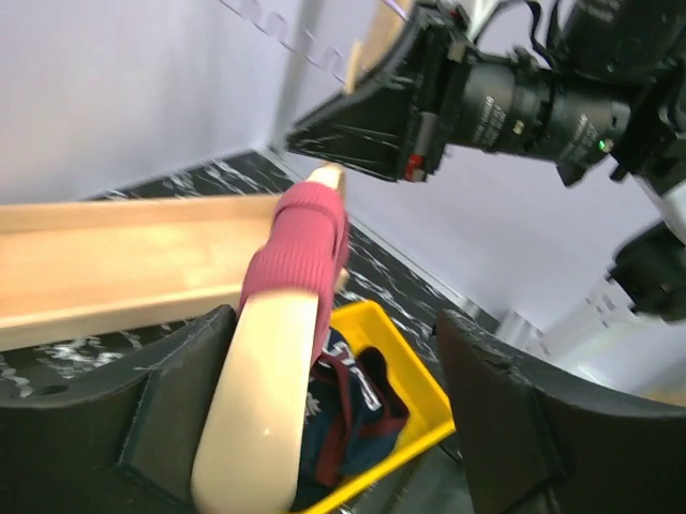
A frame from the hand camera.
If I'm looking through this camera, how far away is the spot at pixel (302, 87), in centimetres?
100.6
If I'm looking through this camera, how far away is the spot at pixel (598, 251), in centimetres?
78.0
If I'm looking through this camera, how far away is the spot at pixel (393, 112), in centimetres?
25.9
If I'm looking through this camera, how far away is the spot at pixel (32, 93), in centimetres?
59.3
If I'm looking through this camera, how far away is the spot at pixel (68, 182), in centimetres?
72.7
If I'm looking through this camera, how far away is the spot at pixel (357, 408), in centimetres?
50.5
